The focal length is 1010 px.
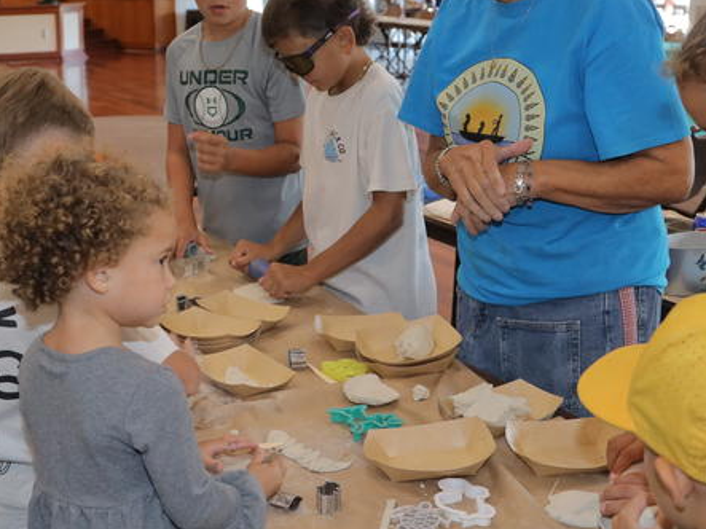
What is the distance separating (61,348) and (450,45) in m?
1.08

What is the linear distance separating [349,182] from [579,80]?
0.69 m

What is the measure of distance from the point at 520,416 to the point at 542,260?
33cm

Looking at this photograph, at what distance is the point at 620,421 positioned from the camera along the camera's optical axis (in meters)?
1.12

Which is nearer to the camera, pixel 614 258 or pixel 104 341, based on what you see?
pixel 104 341

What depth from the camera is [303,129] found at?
2594mm

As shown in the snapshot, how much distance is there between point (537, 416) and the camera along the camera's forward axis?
1671mm

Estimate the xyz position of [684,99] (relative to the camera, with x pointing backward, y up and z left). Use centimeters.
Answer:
(-121, 20, -39)

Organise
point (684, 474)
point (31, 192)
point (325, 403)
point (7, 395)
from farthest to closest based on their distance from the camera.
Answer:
1. point (325, 403)
2. point (7, 395)
3. point (31, 192)
4. point (684, 474)

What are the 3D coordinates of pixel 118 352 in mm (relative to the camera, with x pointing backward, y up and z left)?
(-1181, -104, 276)

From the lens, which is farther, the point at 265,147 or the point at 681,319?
the point at 265,147

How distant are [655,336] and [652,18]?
92 cm

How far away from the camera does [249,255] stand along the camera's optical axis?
8.15 feet

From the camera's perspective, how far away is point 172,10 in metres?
14.7

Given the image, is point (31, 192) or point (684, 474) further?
point (31, 192)

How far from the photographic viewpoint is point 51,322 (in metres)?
1.46

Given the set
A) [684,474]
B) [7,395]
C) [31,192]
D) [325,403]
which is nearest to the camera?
[684,474]

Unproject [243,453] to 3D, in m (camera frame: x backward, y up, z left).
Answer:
(-1.54, -0.29, 0.17)

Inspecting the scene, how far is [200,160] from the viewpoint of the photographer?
8.37 feet

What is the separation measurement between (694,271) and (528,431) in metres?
1.81

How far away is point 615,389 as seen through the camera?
117cm

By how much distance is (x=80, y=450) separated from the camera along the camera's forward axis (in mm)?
1182

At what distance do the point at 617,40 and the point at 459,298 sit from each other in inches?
28.2
